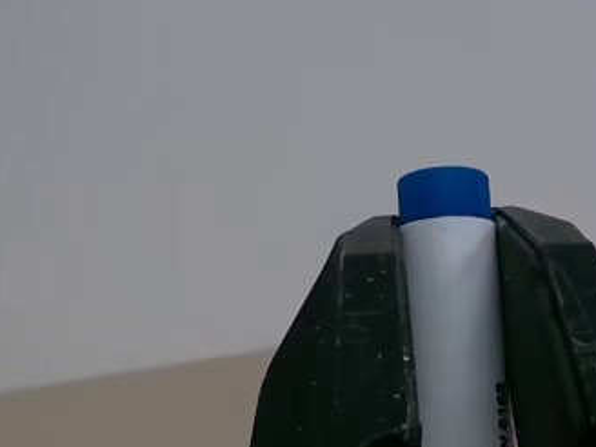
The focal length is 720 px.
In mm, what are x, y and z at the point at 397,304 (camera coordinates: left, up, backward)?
(-10, -8, -73)

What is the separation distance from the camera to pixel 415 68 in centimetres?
54.2

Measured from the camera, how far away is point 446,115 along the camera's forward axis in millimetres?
559

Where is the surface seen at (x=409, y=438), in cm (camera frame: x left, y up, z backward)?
(-0.9, -1.8, -6.0)

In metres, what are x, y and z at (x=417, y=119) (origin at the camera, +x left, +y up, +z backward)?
(-0.094, 0.082, -0.555)

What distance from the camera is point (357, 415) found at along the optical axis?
0.062 metres

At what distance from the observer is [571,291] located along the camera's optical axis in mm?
71

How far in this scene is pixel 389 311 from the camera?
72 millimetres

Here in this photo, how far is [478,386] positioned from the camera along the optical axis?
86 millimetres

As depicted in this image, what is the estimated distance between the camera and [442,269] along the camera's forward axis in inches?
3.53

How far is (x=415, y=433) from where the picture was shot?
0.200ft

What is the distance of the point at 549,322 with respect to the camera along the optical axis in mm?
68
